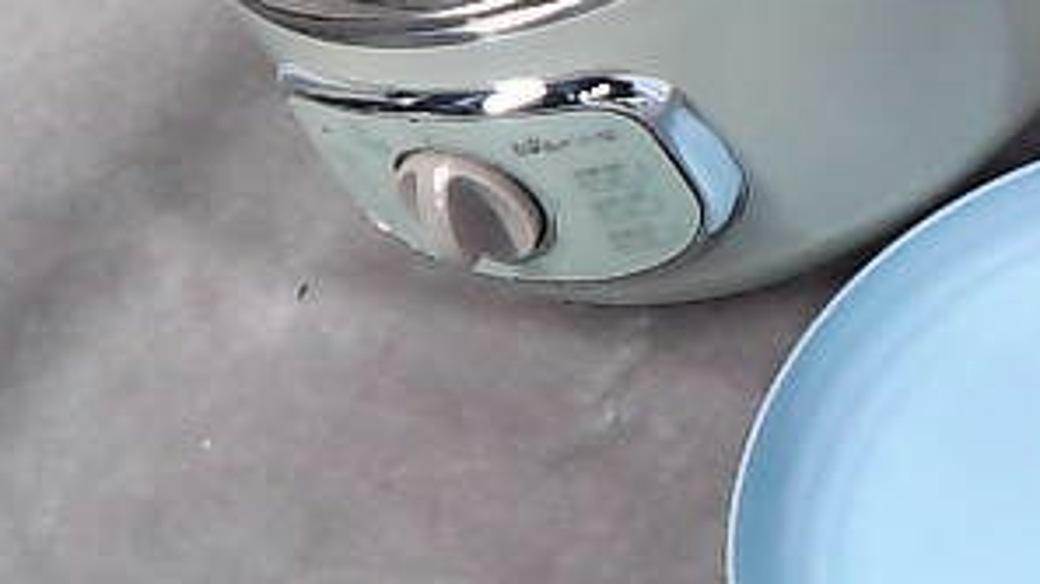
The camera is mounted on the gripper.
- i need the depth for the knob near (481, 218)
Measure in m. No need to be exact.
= 0.39
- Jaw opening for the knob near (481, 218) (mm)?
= 39
